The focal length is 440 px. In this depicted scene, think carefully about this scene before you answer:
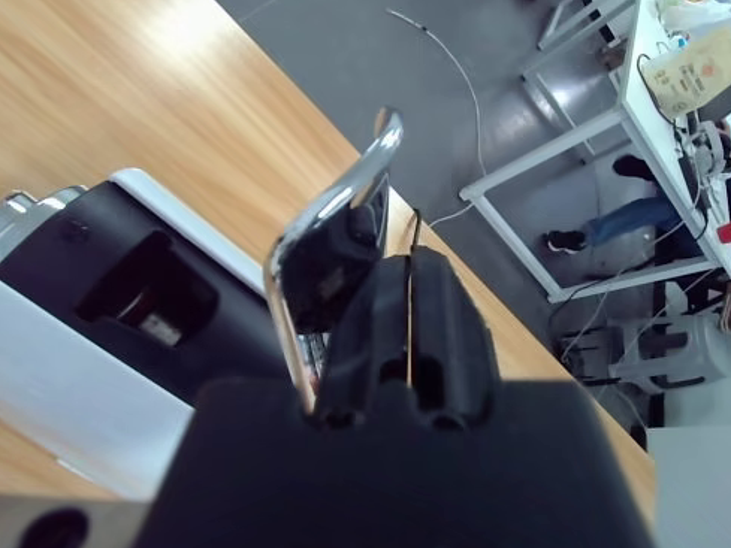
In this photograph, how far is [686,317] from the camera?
220.2 centimetres

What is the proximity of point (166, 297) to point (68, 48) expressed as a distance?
0.339 meters

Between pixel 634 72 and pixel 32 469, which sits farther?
pixel 634 72

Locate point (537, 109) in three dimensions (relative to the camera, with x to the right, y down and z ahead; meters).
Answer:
(1.044, -1.000, 2.650)

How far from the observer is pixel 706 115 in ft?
5.102

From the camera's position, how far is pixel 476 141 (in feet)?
7.036

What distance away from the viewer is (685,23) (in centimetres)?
197.8

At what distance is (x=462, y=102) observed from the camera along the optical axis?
2.163 metres

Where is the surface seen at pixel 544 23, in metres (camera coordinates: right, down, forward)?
(1.292, -1.812, 3.141)

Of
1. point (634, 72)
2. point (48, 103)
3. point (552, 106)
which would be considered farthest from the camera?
point (552, 106)

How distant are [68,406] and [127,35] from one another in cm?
39.5

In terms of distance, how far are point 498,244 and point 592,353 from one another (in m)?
0.726

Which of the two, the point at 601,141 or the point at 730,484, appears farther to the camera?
the point at 601,141

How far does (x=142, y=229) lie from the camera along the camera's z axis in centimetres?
17.4

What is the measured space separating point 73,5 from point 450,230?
156.1 centimetres

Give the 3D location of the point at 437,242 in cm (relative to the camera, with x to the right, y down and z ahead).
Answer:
(9.7, -4.3, 59.8)

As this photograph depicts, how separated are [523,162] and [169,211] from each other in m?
1.733

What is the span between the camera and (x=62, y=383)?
0.489 feet

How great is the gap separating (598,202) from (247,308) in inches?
122.77

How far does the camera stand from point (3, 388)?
149 mm

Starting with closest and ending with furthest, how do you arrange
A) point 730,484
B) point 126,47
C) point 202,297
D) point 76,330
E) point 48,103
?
point 76,330 → point 202,297 → point 48,103 → point 126,47 → point 730,484

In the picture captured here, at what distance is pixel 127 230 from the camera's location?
170mm

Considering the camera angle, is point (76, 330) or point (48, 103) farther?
point (48, 103)
